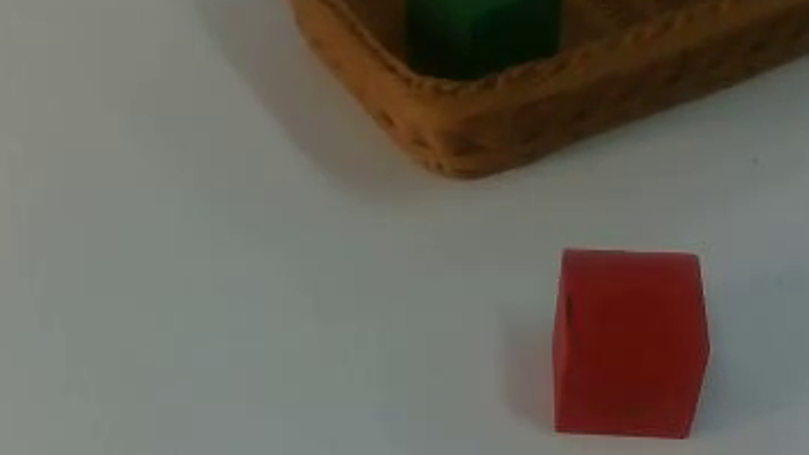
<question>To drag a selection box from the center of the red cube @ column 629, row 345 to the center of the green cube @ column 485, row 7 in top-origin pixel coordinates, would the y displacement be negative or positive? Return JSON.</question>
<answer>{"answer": "negative"}</answer>
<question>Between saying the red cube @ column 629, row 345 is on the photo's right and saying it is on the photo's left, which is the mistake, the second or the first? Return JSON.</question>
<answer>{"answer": "the second"}</answer>
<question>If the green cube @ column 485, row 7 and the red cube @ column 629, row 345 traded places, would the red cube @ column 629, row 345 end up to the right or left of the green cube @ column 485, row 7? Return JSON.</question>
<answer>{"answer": "left"}</answer>
